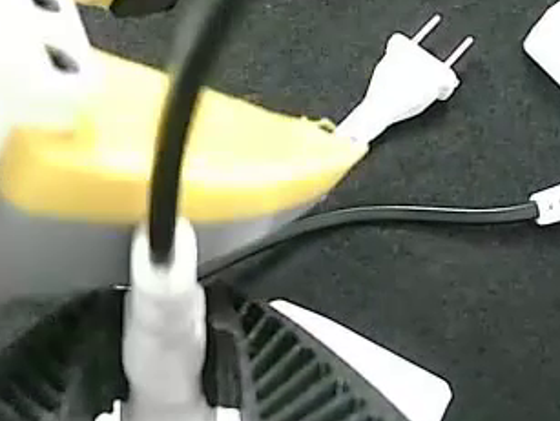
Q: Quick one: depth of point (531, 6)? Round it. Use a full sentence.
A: Looking through the camera, point (531, 6) is about 28 centimetres away.
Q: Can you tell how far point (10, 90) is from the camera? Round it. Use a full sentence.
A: Measured from the camera, point (10, 90) is 8 centimetres away.
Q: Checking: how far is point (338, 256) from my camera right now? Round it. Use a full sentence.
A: Relative to the camera, point (338, 256) sits at a depth of 24 centimetres.
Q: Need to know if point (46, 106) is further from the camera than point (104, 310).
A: No
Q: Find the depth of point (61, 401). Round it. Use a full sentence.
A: The photo places point (61, 401) at a depth of 10 centimetres.
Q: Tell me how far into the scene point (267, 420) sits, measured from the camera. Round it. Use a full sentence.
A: In camera coordinates, point (267, 420) has a depth of 10 centimetres.
